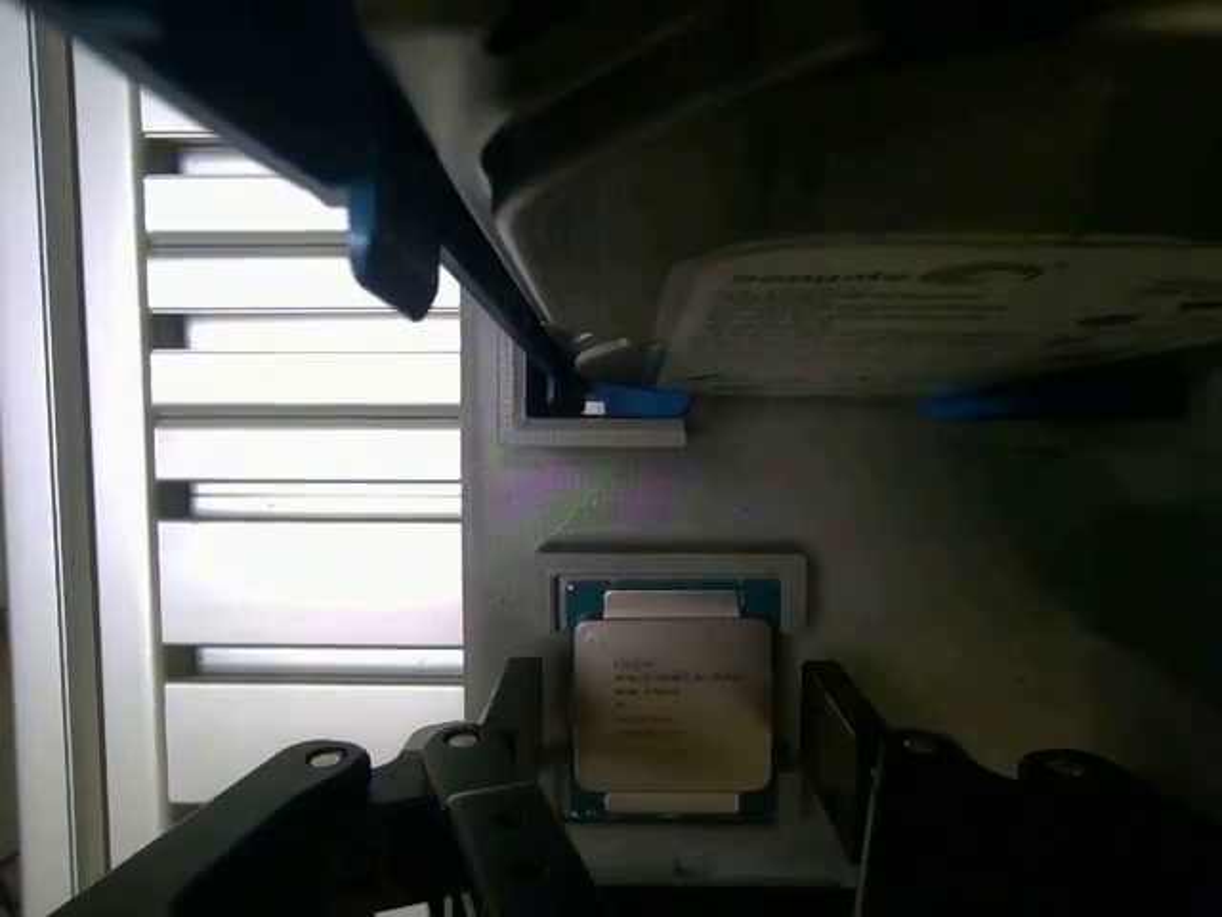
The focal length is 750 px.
Query: is the cpu at pixel 674,702 thinner than 2.2in across
Result: Yep.
